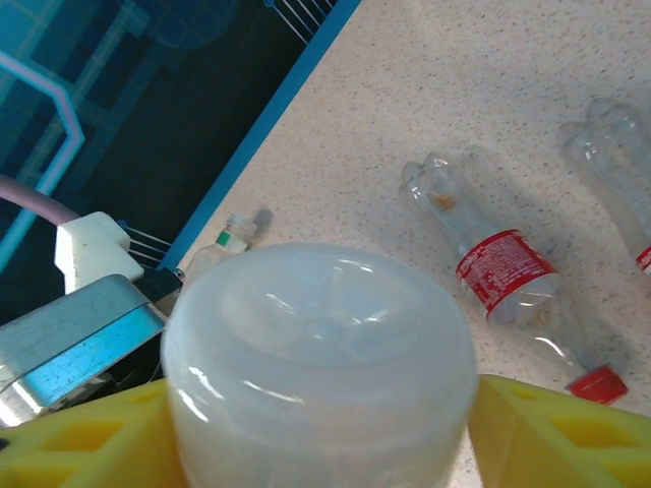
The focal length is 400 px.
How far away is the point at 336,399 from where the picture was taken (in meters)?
0.07

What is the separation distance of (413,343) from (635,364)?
273 mm

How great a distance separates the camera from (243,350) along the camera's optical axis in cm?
8.0

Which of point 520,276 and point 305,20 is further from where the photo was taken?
point 305,20

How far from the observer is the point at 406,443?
2.88 inches

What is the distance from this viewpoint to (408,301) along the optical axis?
3.81 inches

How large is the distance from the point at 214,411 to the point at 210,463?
1.3cm

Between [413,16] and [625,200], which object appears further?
[413,16]

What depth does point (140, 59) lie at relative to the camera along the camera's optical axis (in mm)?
553

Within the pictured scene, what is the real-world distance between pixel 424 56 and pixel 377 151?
0.448ft

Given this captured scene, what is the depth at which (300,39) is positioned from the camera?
669 mm

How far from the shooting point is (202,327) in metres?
0.08

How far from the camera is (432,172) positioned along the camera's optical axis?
1.276ft

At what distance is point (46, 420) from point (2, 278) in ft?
2.22

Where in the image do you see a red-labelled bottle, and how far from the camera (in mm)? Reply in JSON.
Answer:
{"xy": [506, 275], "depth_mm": 283}

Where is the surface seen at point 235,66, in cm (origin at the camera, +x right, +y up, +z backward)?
(-14.6, 28.9, -63.0)

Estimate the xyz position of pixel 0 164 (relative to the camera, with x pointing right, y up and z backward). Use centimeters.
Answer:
(-43.3, 11.1, -52.2)
